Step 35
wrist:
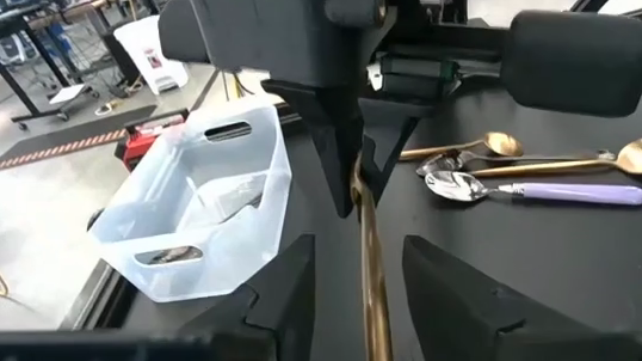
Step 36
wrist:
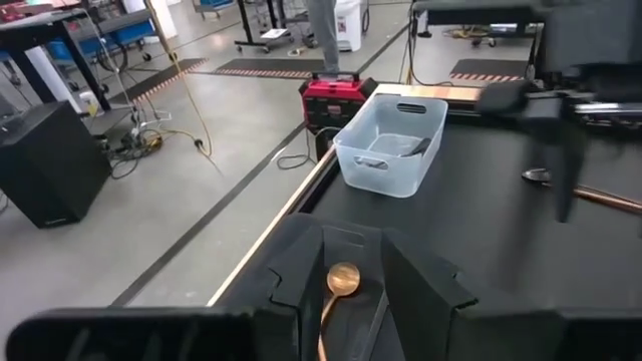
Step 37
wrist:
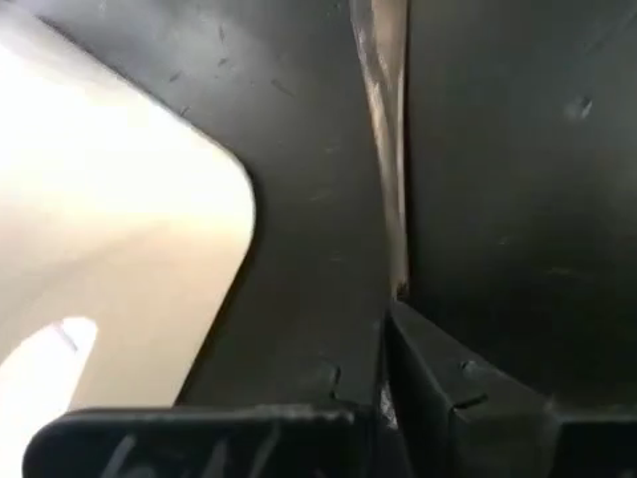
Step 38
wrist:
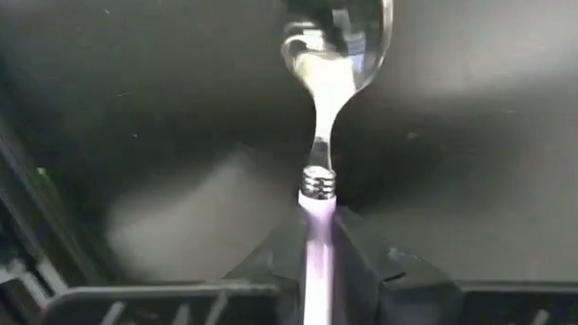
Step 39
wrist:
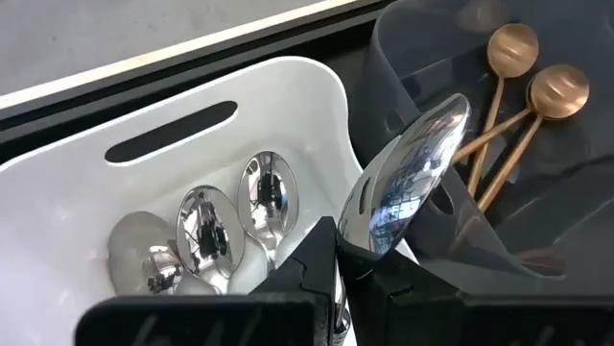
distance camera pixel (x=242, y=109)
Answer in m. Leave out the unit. 0.13
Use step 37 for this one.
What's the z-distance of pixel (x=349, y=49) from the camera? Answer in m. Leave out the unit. 0.12
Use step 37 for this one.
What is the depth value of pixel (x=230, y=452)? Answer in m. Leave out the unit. 0.04
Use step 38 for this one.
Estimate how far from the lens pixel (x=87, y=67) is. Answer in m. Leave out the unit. 0.10
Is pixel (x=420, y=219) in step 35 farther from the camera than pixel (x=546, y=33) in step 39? yes
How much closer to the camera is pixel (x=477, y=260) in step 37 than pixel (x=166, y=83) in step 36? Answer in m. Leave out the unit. 3.60
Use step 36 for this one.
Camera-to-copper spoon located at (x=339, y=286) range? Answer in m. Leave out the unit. 0.37
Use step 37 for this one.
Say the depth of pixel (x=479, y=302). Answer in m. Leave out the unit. 0.10
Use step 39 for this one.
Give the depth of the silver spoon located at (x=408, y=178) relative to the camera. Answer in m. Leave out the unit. 0.07
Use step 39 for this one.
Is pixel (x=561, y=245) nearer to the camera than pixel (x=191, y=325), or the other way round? pixel (x=191, y=325)
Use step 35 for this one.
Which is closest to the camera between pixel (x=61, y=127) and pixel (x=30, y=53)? pixel (x=61, y=127)
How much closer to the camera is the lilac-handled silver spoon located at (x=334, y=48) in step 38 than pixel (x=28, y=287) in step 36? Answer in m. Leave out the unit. 1.48
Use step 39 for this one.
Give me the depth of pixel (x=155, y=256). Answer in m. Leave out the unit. 0.14
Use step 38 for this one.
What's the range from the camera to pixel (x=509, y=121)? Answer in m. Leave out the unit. 0.09
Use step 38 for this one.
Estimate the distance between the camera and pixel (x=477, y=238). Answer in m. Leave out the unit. 0.10
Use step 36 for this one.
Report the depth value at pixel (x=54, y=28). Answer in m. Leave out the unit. 2.43
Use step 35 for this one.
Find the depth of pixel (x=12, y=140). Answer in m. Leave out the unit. 3.49
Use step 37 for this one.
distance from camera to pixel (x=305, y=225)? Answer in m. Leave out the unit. 0.12
